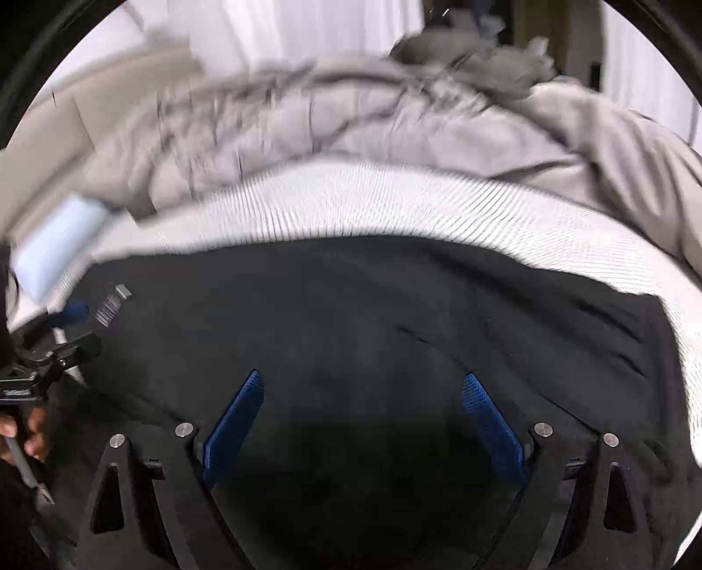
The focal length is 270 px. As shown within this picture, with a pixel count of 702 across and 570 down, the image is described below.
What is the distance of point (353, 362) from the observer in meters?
0.186

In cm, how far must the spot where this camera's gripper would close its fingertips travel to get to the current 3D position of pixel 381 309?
8.5

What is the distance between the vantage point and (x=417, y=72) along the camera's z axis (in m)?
0.384

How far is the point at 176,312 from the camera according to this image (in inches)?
9.88

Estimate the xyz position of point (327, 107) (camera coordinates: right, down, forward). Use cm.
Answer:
(-6.5, -38.6, 43.9)

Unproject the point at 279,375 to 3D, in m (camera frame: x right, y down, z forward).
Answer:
(-0.059, 0.054, 0.188)

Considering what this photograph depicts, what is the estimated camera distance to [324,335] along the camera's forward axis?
0.203 meters

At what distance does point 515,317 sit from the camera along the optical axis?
0.605 feet

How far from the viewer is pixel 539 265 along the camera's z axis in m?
0.249

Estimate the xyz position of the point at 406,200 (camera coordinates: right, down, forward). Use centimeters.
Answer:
(6.3, -13.8, 35.1)

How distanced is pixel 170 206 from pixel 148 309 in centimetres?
32.0

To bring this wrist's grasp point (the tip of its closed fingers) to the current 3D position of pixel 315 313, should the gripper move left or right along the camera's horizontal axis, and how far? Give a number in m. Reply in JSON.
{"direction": "left", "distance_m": 0.037}

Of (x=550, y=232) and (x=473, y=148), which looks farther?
(x=473, y=148)

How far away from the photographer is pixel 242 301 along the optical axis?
0.239 meters

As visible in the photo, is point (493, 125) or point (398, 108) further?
point (398, 108)

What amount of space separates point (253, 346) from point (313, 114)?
47.3 centimetres

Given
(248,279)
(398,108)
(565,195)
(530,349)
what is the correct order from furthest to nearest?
(398,108)
(565,195)
(248,279)
(530,349)

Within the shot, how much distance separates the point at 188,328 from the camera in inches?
9.20

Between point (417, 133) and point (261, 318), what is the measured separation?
400 millimetres

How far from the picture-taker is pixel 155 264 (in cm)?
32.4

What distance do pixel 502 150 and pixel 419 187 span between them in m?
0.161

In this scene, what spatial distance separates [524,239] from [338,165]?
33.6 centimetres

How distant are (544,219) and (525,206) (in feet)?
0.119

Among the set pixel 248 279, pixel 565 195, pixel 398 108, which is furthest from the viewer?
pixel 398 108

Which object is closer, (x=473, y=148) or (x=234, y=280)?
(x=234, y=280)

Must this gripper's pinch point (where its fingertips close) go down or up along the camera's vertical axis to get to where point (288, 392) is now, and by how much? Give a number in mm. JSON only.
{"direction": "down", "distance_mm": 27}

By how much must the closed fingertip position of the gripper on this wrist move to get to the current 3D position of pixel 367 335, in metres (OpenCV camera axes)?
(0.004, -0.012, 0.067)
